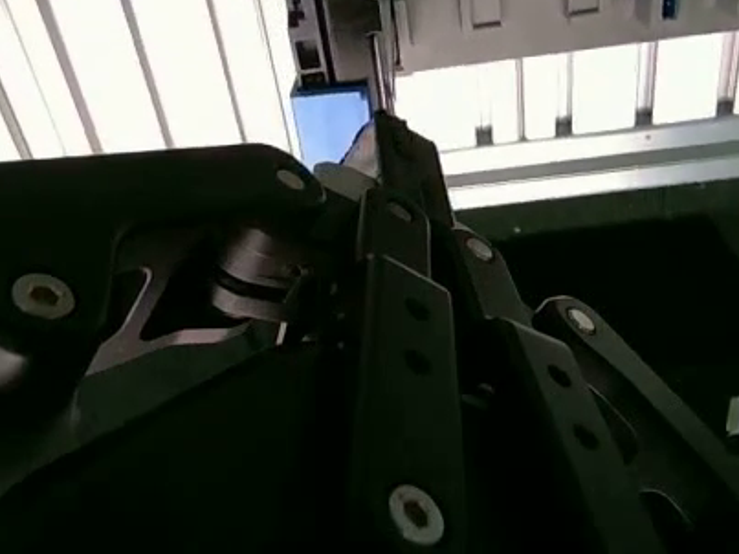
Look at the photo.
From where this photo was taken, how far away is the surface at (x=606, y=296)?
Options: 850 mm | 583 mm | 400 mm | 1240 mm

1240 mm

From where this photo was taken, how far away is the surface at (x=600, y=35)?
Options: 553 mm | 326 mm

326 mm

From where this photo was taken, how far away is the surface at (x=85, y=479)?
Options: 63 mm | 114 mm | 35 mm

63 mm

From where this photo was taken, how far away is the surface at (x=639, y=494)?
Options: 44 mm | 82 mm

82 mm

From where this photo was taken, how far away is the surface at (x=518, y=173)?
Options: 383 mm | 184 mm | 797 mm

383 mm

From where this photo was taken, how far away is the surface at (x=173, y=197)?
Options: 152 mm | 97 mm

97 mm

